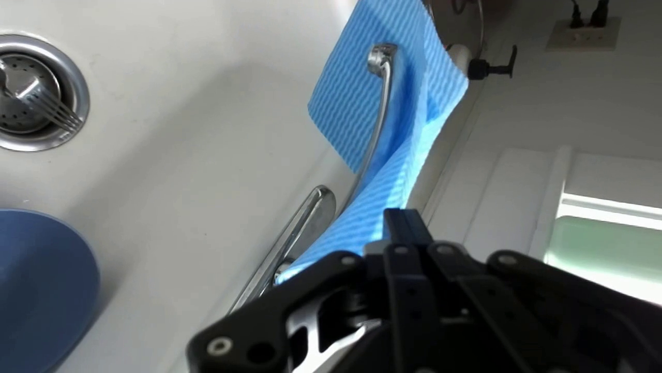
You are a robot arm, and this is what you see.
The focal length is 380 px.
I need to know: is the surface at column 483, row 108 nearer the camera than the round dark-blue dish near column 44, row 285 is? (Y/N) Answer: N
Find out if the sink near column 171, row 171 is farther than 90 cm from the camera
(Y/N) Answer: N
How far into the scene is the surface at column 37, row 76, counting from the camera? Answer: approximately 38.7 cm
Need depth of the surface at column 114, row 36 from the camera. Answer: approximately 43.2 cm
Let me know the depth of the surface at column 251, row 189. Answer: approximately 48.7 cm
